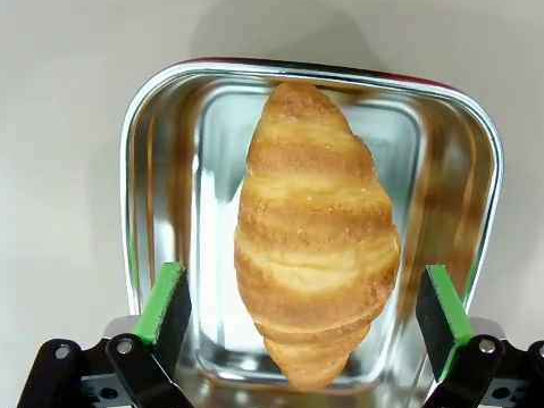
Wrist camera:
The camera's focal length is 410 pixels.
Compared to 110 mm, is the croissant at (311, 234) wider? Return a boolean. false
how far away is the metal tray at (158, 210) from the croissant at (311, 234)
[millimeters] roughly 64 mm
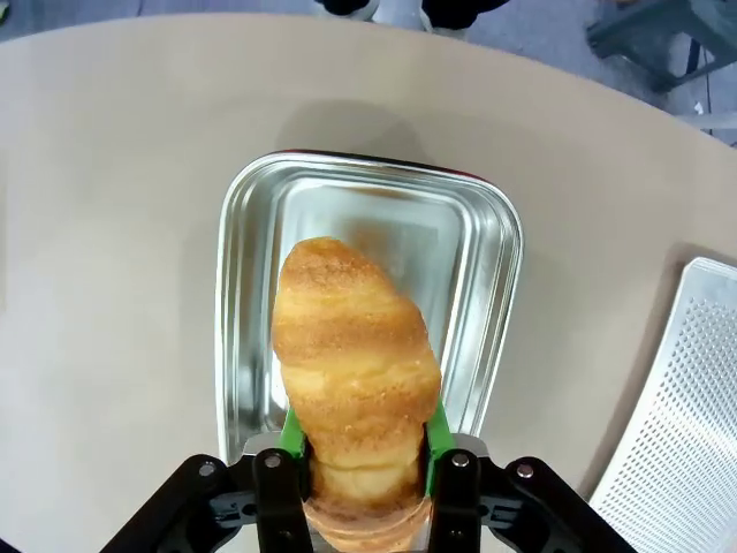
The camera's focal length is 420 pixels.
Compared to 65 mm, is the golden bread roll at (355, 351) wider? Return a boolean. false
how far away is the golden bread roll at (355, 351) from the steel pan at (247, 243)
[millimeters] roughly 106 mm
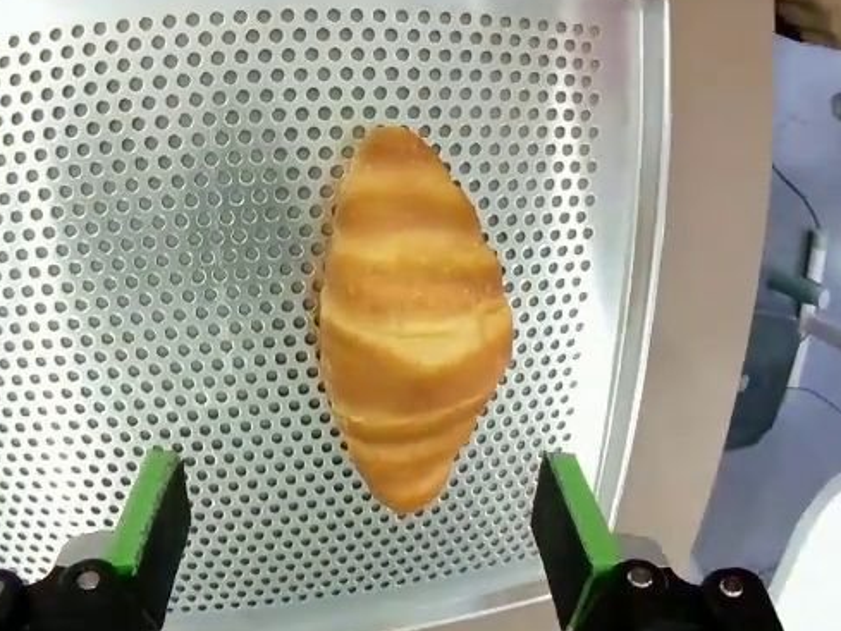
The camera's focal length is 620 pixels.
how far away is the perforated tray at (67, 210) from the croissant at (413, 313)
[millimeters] roughly 126 mm
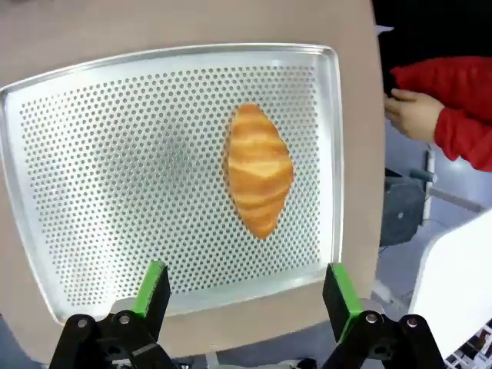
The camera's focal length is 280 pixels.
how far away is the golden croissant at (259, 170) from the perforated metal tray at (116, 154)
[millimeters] roughly 152 mm
